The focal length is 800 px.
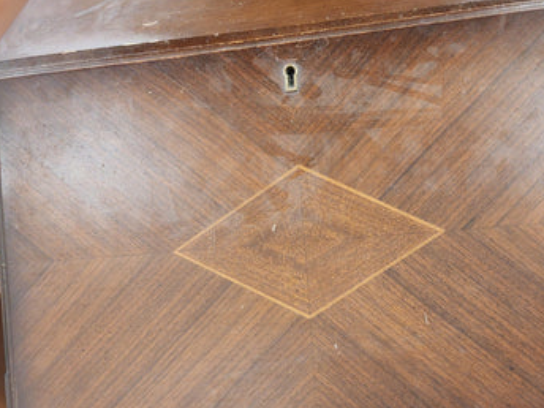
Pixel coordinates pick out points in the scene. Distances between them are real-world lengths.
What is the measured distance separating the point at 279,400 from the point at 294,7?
457 millimetres

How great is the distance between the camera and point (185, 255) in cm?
93

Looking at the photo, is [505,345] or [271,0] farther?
[271,0]

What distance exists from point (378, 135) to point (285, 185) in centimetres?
12

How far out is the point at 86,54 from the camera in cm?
100

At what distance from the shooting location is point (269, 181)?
3.02ft

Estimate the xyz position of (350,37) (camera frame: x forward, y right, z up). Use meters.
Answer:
(0.92, 0.09, 0.19)

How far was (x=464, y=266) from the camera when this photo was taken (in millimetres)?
852

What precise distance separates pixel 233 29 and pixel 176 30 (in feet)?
0.25

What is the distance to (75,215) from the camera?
0.98 meters

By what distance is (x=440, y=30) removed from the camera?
0.90 meters

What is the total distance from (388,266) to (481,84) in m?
0.22

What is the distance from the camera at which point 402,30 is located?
0.90m

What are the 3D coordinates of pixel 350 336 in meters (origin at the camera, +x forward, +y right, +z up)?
(0.87, 0.09, -0.14)

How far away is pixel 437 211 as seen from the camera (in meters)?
0.87

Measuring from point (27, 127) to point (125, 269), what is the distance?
220mm

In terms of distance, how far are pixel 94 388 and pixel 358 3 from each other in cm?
54

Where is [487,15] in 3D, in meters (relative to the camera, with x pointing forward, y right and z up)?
(0.89, 0.24, 0.20)

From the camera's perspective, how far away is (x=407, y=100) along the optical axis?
2.94 feet
